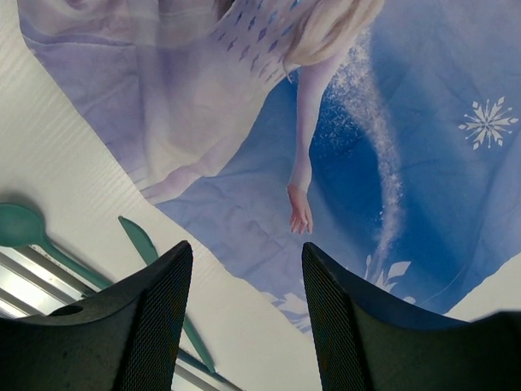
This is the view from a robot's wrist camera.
(1) Which way should I push the teal knife near 142,243 to get it farther from the spoon near 7,224: left or right, from the camera's view?
Solution: Right.
(2) With columns numbered from the right edge, is the column shift that would bring the teal knife near 142,243 to the centre negative or positive?
Solution: Negative.
